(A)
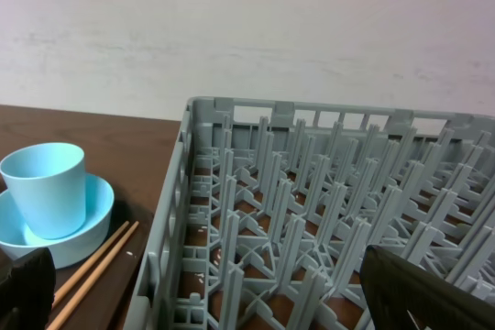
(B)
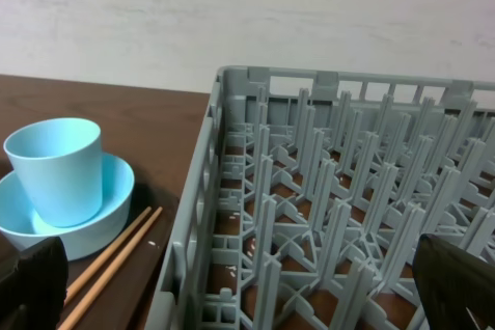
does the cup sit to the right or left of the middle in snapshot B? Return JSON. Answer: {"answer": "left"}
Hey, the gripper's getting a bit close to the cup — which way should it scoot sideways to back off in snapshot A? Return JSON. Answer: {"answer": "right"}
